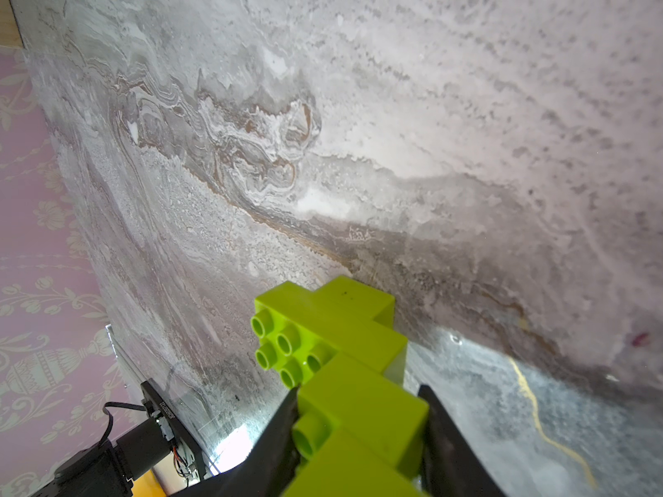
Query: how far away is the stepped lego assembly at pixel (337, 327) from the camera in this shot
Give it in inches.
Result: 4.1 in.
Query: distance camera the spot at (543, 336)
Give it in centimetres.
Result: 8.6 cm.
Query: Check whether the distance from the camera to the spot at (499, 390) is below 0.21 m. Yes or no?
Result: Yes.
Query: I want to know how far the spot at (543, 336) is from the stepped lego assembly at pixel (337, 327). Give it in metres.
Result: 0.070 m.
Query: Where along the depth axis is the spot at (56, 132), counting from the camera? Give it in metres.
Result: 0.464 m.
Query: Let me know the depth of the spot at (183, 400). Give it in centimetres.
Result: 41.7 cm.
